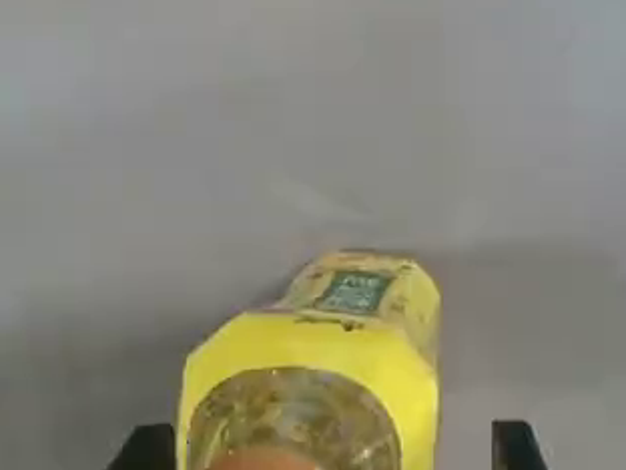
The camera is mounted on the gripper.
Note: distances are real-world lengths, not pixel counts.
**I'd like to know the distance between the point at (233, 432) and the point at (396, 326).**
2.7 inches

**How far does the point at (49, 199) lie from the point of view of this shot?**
14.3 inches

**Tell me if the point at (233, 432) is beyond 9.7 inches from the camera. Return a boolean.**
false

